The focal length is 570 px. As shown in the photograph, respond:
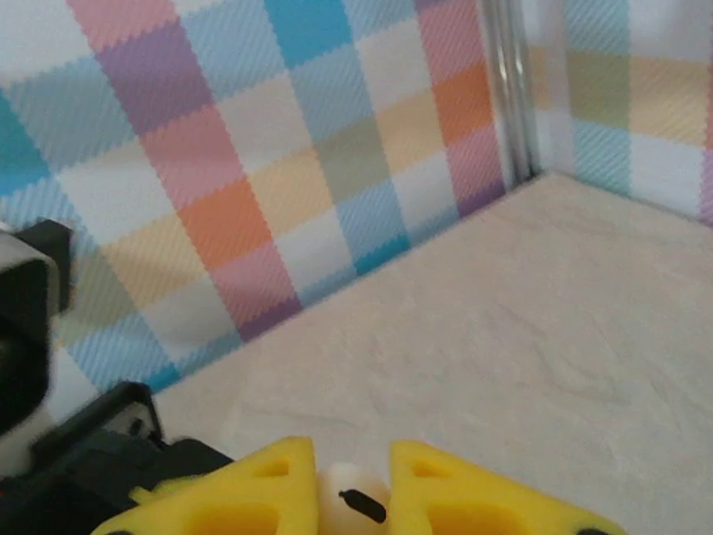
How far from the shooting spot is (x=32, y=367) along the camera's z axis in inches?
4.26

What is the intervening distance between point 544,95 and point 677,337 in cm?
37.4

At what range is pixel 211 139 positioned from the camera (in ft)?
1.96

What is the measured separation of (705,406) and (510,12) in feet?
1.64

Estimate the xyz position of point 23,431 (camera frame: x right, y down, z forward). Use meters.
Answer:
(-0.080, 0.040, 0.134)

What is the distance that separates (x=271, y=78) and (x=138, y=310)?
0.30m

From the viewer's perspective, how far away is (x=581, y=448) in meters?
0.43

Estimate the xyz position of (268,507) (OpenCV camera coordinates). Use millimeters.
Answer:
(-11, 30, 70)

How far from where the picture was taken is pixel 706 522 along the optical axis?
1.203 ft

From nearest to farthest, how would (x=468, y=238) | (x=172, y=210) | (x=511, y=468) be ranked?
(x=511, y=468) < (x=172, y=210) < (x=468, y=238)

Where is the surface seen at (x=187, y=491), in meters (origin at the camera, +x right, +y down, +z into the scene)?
(-0.022, 0.029, 0.073)

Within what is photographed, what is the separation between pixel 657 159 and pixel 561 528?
66.2 cm

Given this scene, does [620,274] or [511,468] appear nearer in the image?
[511,468]

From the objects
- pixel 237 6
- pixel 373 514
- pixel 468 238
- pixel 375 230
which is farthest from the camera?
pixel 375 230

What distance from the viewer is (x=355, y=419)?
20.32 inches

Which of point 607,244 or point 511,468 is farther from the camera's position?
point 607,244

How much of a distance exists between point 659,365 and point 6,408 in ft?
1.61

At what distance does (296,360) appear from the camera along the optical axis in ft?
1.98

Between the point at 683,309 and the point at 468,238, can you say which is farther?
the point at 468,238

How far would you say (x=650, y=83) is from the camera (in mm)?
590

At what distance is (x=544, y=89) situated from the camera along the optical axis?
0.72 meters

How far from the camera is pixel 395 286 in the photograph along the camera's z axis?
66.0 centimetres

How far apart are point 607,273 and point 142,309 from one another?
1.653ft
